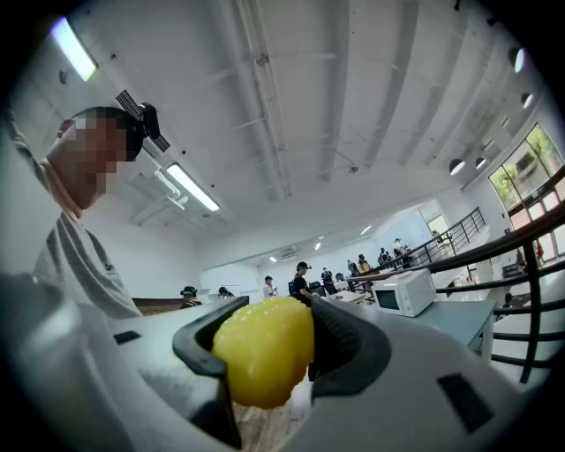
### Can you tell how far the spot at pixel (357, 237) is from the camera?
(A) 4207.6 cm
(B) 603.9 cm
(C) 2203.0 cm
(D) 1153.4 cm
(B) 603.9 cm

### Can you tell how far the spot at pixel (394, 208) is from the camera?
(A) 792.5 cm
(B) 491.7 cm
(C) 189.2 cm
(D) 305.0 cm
(D) 305.0 cm

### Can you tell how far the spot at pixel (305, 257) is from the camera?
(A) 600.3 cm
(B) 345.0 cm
(A) 600.3 cm

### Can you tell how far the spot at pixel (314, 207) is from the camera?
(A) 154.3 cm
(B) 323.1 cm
(B) 323.1 cm

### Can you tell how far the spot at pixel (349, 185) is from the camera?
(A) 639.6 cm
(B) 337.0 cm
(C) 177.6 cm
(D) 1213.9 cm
(B) 337.0 cm

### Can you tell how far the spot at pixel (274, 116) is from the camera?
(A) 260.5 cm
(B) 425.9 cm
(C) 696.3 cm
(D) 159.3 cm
(D) 159.3 cm

